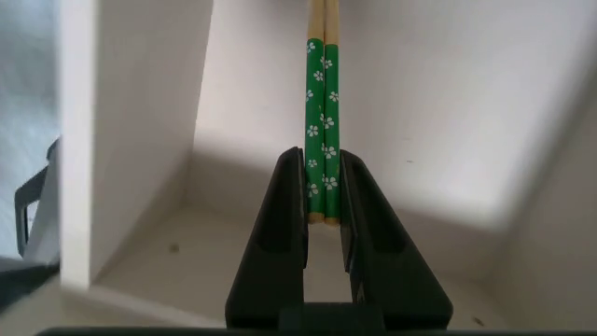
How far is the drawer near (140, 111) to pixel (387, 34)? (in mm) Just the number.
197
Not the pixel distance, the real one: how far is pixel (171, 191) from pixel (298, 96)? (in mm) Just the number.
147
From the camera's point of view, is the drawer near (140, 111) more than 100 mm away?
yes
I want to know how far pixel (96, 279) is from pixel (44, 306). (in mm) Just the number.
30
What is the distance between the camera and pixel (298, 96)? (in mm) Just the number.
281
